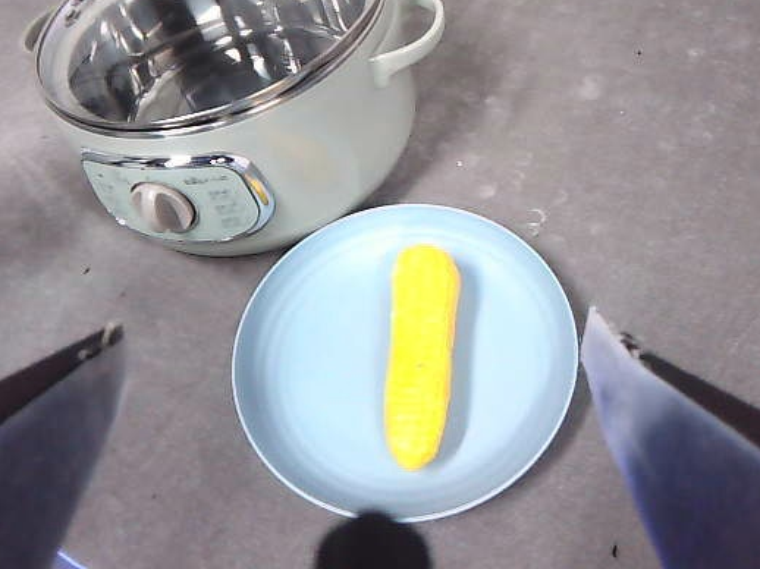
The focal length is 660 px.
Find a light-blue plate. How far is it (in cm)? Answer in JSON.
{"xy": [313, 338], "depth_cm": 41.5}
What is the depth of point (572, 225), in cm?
44.0
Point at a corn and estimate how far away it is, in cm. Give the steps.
Pixel: (424, 272)
Edge pixels: (413, 470), (428, 246)
Size in the image = sqrt((428 - 413)^2 + (470 - 246)^2) = 225 px
Real size: about 12.8 cm
Distance = focal length * real size / size in the image = 660 * 12.8 / 225 = 37.5 cm
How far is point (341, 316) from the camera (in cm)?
42.2
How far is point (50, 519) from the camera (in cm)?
10.2
